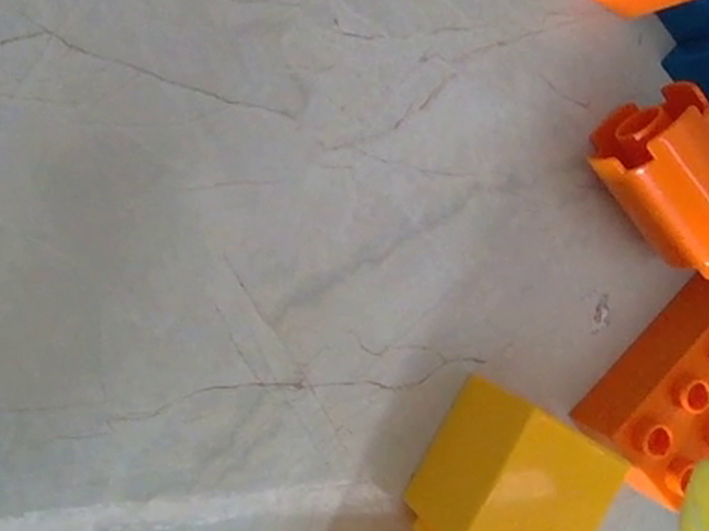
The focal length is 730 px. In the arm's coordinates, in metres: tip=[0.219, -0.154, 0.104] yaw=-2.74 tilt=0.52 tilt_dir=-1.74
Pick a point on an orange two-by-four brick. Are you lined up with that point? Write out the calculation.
Orange two-by-four brick: pixel (678, 400)
Where the gripper would land: (209, 363)
Offset right in the image ≈ 0.118 m
Offset up in the image ≈ -0.014 m
Image right, in the arm's axes = (cos(yaw), sin(yaw)) = (cos(-2.74), sin(-2.74)) = (-0.920, -0.391)
Image up, in the arm's axes = (-sin(yaw), cos(yaw)) = (0.391, -0.920)
Move = offset right × image right + offset up × image up = 0.118 × (-0.920, -0.391) + (-0.014) × (0.391, -0.920) = (-0.114, -0.033) m
Goal = tip + move = (0.219, -0.154) + (-0.114, -0.033) = (0.105, -0.187) m
Distance to move = √((-0.114)² + (-0.033)²) = 0.119 m
Lined up (within 0.02 m)? 0.119 ≥ 0.02, so no
